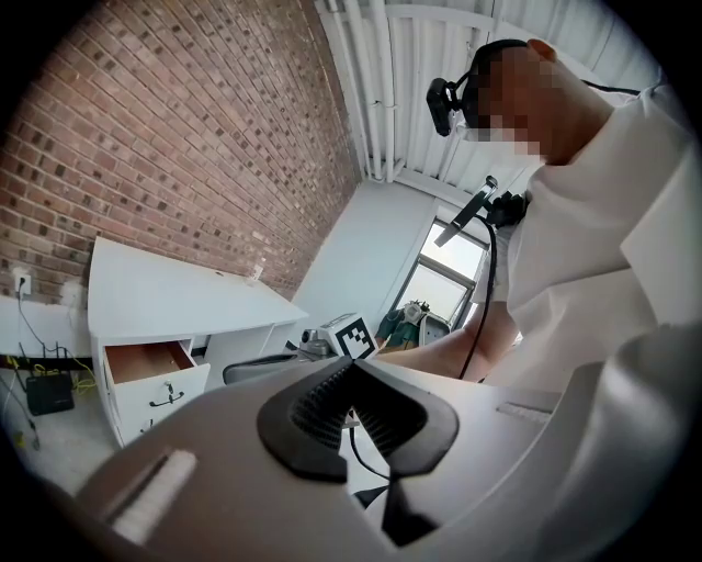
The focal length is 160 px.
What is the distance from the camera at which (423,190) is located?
80.14 inches

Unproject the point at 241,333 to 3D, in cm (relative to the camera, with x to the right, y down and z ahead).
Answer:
(-75.7, 37.5, 99.8)

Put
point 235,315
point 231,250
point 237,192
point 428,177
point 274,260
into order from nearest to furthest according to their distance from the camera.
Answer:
point 235,315, point 237,192, point 231,250, point 274,260, point 428,177

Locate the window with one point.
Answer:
(455, 276)

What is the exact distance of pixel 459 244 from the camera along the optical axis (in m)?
2.233

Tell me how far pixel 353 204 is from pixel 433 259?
1408 mm

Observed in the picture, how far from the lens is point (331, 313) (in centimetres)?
210.0

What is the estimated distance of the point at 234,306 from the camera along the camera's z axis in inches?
27.60

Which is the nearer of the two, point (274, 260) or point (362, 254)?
point (274, 260)

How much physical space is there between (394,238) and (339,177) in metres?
1.025

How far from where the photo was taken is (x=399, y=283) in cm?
201.0

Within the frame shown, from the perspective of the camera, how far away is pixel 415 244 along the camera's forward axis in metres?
2.041

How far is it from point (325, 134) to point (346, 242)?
1.289 metres

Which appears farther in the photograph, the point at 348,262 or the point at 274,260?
the point at 348,262

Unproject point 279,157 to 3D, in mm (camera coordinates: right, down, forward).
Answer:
(-528, -891, 999)

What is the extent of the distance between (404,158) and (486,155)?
3.521 feet

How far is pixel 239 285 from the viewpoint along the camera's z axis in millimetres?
1014

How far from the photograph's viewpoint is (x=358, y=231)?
7.202ft
